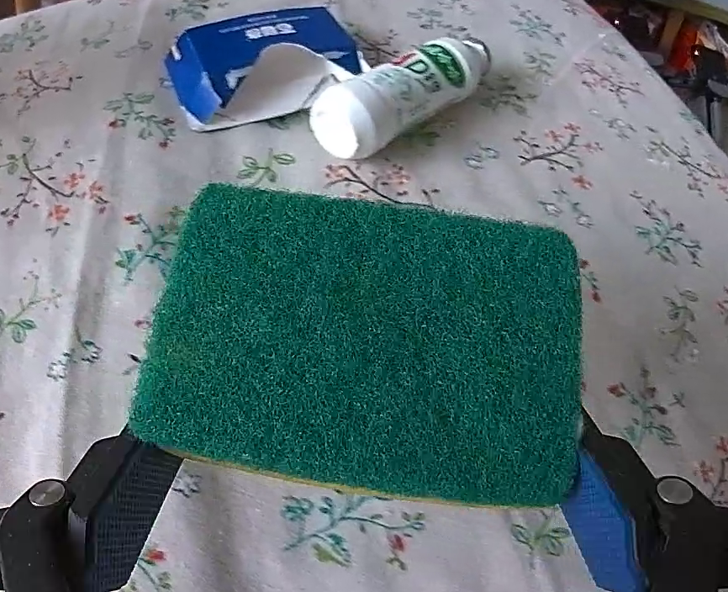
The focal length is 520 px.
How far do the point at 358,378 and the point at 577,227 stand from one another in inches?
7.60

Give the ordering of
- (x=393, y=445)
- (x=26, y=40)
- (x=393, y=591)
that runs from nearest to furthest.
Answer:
(x=393, y=445) → (x=393, y=591) → (x=26, y=40)

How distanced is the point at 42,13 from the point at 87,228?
226mm

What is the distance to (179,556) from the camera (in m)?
0.143

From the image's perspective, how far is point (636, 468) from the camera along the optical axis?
0.250 feet

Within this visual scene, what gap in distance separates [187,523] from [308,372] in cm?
10.1

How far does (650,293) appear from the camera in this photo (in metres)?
0.223

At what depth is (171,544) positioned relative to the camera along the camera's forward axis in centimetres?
14.4

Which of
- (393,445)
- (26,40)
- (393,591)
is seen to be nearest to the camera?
(393,445)

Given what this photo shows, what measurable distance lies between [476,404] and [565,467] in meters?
0.020

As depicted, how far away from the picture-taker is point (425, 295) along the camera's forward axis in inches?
3.53

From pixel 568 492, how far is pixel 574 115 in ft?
0.889

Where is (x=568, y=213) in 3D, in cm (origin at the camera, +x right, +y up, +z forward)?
(10.3, 4.0, 24.3)

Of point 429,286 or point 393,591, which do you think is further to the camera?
point 393,591

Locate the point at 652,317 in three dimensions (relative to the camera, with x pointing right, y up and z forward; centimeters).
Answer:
(13.5, -1.3, 21.5)

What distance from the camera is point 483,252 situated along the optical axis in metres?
0.094

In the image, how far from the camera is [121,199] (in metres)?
0.210

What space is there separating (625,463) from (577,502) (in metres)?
0.011

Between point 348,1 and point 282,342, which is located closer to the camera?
point 282,342

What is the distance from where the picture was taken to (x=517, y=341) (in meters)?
0.087

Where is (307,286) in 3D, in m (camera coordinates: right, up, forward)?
(-0.010, 0.002, 0.090)

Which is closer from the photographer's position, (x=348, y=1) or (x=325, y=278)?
(x=325, y=278)

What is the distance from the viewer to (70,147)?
0.222m
